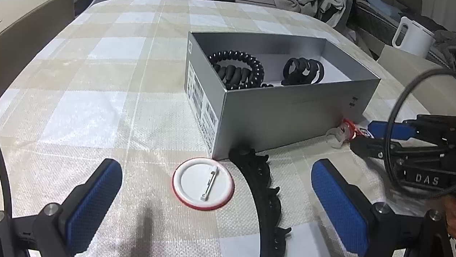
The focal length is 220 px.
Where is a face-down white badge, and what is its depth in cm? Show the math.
Position in the image: (203, 182)
Opposite edges: (171, 184), (234, 184)
Span in the image = 234 - 171 = 63 px
Real span ~ 4.3 cm
Distance = focal length * real span / span in the image = 220 * 4.3 / 63 = 15.0 cm
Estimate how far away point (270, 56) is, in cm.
24.5
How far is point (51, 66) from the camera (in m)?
0.237
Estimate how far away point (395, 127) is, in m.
0.181
